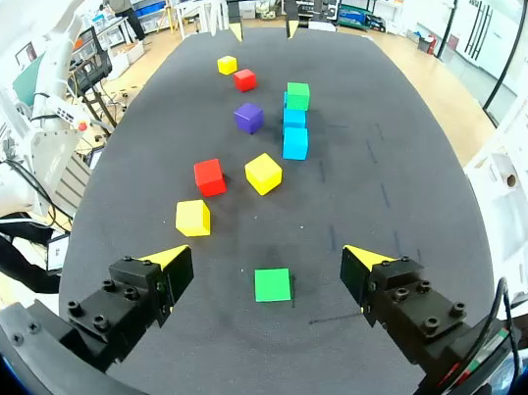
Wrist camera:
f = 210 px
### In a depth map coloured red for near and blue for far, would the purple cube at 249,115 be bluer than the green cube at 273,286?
yes

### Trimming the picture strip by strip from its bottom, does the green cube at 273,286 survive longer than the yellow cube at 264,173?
no

